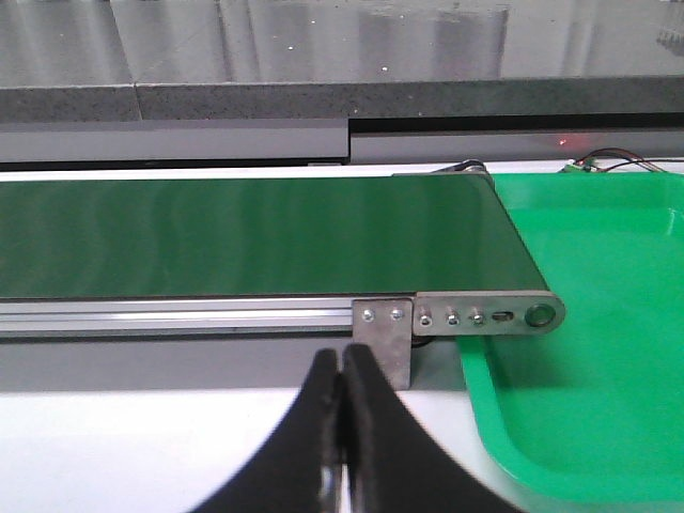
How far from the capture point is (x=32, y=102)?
0.543m

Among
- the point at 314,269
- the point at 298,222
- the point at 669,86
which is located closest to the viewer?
the point at 314,269

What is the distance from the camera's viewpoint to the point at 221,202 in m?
0.382

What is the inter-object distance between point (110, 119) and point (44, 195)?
0.186 m

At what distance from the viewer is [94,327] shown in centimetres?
29.7

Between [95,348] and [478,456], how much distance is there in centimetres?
25.3

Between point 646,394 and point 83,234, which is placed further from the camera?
point 83,234

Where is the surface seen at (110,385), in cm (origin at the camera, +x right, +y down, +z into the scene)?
(-14.1, 8.8, 32.9)

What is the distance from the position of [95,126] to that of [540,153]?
0.493 metres

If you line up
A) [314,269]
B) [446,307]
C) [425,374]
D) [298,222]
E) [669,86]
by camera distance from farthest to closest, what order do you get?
[669,86], [298,222], [425,374], [314,269], [446,307]

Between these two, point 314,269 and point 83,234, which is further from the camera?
point 83,234

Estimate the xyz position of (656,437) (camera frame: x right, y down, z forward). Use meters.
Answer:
(0.172, 0.104, 0.286)

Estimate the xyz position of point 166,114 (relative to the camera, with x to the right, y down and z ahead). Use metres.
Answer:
(-0.180, -0.135, 0.554)

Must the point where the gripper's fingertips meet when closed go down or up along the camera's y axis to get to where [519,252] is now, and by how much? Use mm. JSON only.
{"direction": "up", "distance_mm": 27}

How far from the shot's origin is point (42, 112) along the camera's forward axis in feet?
1.804

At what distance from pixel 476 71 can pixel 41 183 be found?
1.402ft

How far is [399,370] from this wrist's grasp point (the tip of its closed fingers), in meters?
0.203

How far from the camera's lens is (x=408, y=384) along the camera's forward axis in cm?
31.9

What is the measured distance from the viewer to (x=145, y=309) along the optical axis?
0.292 metres

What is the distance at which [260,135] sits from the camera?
23.07 inches

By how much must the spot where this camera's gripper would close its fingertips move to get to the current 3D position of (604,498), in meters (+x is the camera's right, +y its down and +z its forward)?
(0.109, 0.075, 0.107)

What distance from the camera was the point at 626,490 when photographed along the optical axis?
224 millimetres

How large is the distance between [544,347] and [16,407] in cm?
32.8

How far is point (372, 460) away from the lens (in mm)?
72

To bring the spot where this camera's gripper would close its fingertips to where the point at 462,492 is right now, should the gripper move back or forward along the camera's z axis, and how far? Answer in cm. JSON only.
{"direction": "back", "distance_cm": 5.3}

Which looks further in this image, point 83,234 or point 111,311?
point 83,234

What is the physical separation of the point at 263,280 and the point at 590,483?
187 mm
